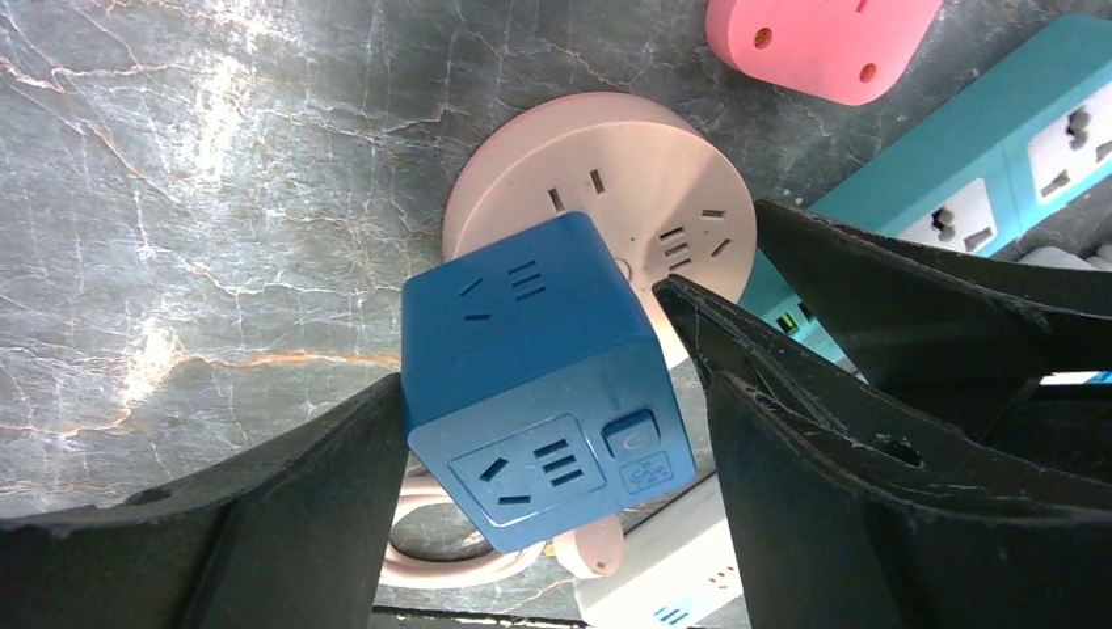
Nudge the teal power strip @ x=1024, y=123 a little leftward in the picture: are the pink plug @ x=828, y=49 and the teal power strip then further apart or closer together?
closer together
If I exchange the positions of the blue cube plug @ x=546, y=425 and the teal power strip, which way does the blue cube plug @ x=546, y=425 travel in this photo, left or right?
right
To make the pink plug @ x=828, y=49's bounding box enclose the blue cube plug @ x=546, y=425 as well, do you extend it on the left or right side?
left
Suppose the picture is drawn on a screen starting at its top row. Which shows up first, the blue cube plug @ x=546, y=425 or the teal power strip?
the teal power strip
